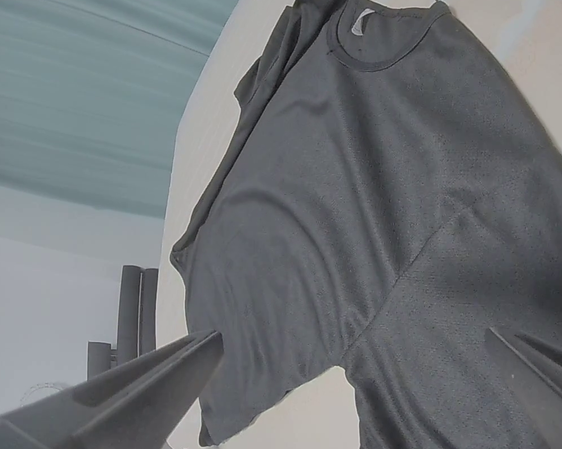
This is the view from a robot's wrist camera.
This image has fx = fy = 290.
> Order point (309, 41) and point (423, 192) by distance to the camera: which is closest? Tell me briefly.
Comparing how far point (309, 41) and point (423, 192) are from the camera, the nearer is point (423, 192).
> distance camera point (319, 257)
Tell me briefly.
From the lens, point (319, 257) is about 23.6 centimeters away.
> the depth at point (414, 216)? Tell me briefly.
Measured from the camera, point (414, 216) is 15.7 centimeters away.
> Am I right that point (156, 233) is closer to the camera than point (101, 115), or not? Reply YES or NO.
NO
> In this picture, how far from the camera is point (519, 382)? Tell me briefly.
Point (519, 382) lies at roughly 6.0 centimeters from the camera.
